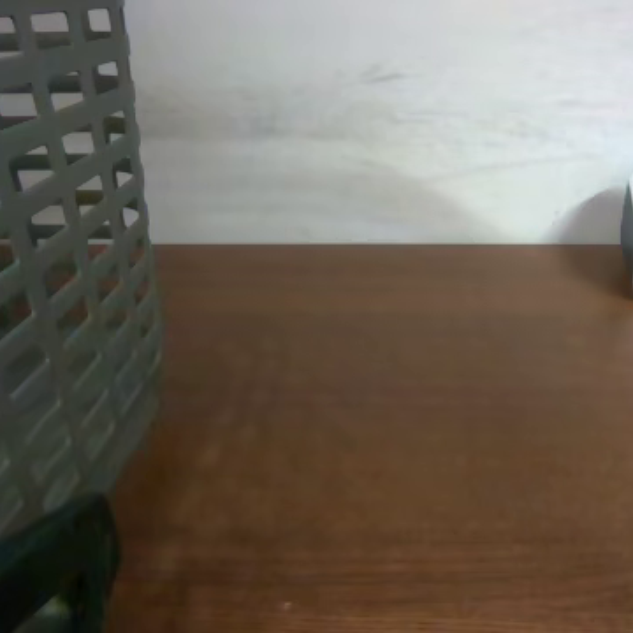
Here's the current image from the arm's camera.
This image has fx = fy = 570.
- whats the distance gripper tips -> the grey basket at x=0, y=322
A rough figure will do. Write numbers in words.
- Eight inches.
